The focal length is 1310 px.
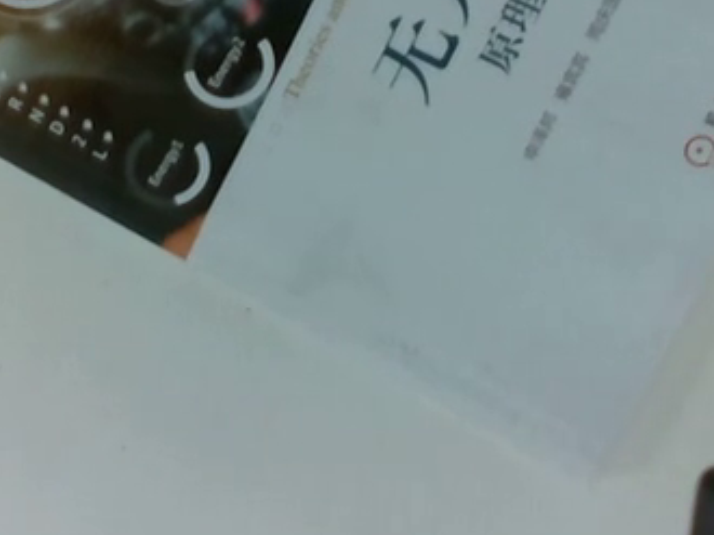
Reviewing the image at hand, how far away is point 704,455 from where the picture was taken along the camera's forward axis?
0.295 metres

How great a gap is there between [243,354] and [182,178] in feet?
0.146

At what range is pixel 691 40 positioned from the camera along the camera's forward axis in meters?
0.286

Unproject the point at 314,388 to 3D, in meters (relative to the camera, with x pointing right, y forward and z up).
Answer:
(-0.010, 0.309, -0.028)

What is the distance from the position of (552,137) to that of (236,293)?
0.268 ft

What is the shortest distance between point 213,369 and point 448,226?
6.7cm

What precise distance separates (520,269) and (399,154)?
0.037 m

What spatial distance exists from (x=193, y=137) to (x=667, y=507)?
136mm

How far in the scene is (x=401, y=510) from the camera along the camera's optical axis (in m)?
0.307

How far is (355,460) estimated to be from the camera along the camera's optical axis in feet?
1.012

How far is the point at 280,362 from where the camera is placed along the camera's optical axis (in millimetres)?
310

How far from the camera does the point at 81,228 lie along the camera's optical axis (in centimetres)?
32.0

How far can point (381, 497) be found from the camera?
0.308 m

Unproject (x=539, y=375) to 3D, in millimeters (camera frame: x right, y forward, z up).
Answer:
(40, 297, -24)

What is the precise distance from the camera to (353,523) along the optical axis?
31.0 cm

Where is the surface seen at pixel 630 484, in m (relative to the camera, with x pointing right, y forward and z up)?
(0.060, 0.297, -0.047)

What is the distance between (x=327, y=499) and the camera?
0.310 metres

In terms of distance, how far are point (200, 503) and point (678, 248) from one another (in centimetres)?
12.6
